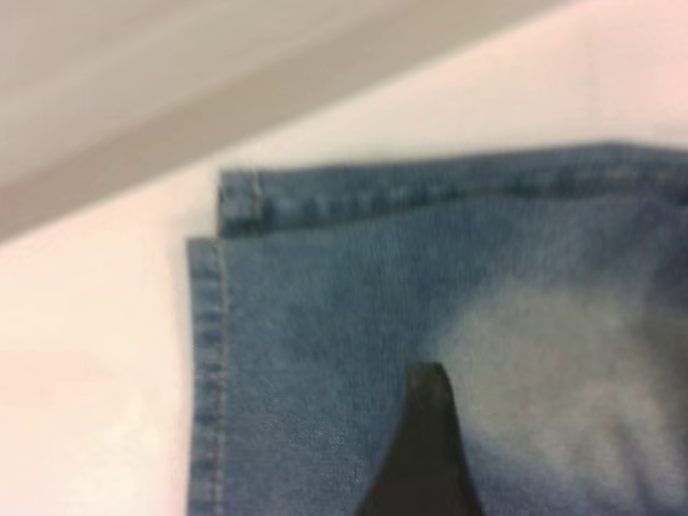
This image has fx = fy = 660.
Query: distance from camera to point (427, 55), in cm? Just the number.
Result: 32.8
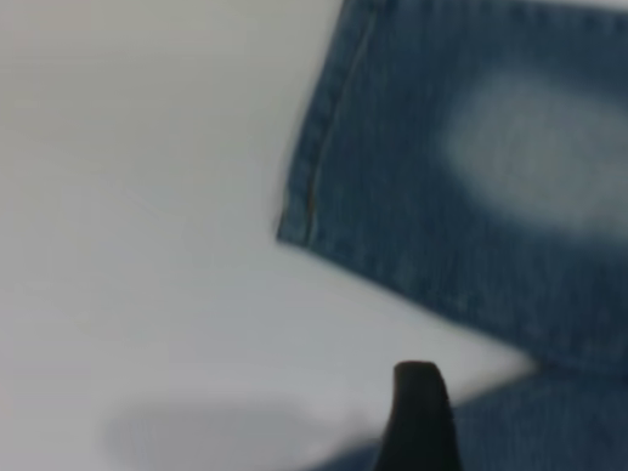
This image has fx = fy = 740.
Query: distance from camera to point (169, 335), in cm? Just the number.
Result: 39.1
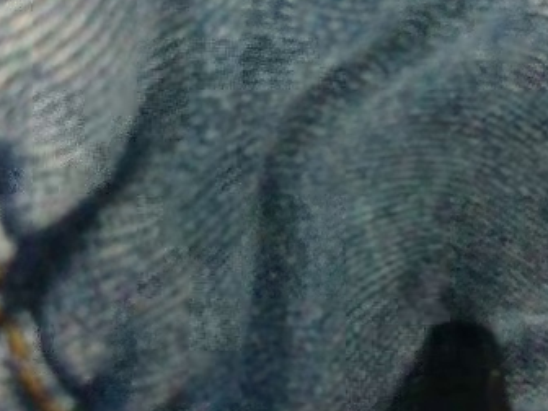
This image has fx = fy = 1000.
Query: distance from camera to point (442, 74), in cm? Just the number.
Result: 11.4
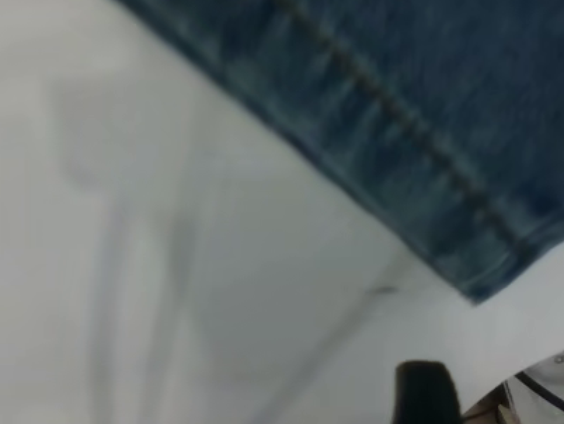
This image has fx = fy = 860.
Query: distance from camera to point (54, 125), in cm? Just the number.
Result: 16.8
